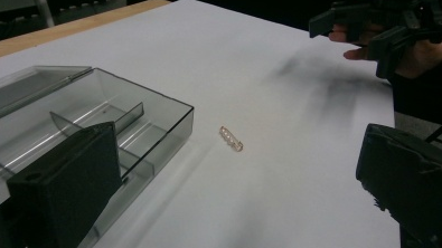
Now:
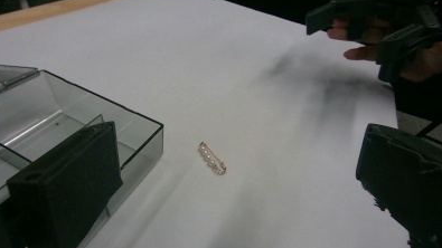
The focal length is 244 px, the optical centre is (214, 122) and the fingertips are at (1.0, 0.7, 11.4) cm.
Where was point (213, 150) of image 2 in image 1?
[232, 132]
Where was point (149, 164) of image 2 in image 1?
[179, 143]
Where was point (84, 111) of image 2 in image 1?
[127, 100]
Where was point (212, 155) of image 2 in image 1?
[231, 136]
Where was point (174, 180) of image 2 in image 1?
[200, 154]
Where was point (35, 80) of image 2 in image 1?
[89, 77]
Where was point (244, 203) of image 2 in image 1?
[257, 176]
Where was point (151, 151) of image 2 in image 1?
[181, 131]
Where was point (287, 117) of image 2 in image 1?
[293, 109]
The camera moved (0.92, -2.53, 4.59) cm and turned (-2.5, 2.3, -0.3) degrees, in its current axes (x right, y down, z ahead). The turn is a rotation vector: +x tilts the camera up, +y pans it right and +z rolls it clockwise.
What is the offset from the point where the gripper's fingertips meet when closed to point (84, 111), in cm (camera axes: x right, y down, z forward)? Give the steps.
Match in image 1: (127, 100)
Lens distortion: small
Without the rotation = (127, 100) rotated by (2.5, -2.3, 0.3) degrees = (115, 88)
Shift in x = 115 - 84 = 31 px
Pixels from centre = 115 - 214 = -99 px
Depth = (focal length * move right - pixels from centre * move ahead) / shift = (244 * 0.92 - (-99) * 4.59) / 31 = (224.48 - (-454.41)) / 31 = 678.89 / 31 = 21.9 cm
Right of the camera = (x - centre x) * depth / focal length = (84 - 214) * 21.9 / 244 = -11.7 cm
Down from the camera = (y - centre y) * depth / focal length = (111 - 122) * 21.9 / 244 = -1.0 cm
From the fingertips = (right, down, depth) - fingertips = (-11.7, -1.0, 21.9) - (1.0, 0.7, 11.4) = (-12.7, -1.7, 10.5) cm
Would the fingertips close on that exact spot? no
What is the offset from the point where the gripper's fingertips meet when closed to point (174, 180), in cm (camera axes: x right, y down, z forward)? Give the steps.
Match in image 1: (200, 154)
Lens distortion: small
Without the rotation = (200, 154) rotated by (2.5, -2.3, 0.3) degrees = (190, 143)
Shift in y = 143 - 180 = -37 px
Pixels from centre = 143 - 122 = 21 px
Depth = (focal length * move down - pixels from centre * move ahead) / shift = (244 * (-2.53) - 21 * 4.59) / (-37) = (-617.32 - 96.39) / (-37) = -713.71 / (-37) = 19.3 cm
Right of the camera = (x - centre x) * depth / focal length = (174 - 214) * 19.3 / 244 = -3.2 cm
Down from the camera = (y - centre y) * depth / focal length = (180 - 122) * 19.3 / 244 = 4.6 cm
From the fingertips = (right, down, depth) - fingertips = (-3.2, 4.6, 19.3) - (1.0, 0.7, 11.4) = (-4.2, 3.9, 7.9) cm
Would the fingertips close on that exact spot? no
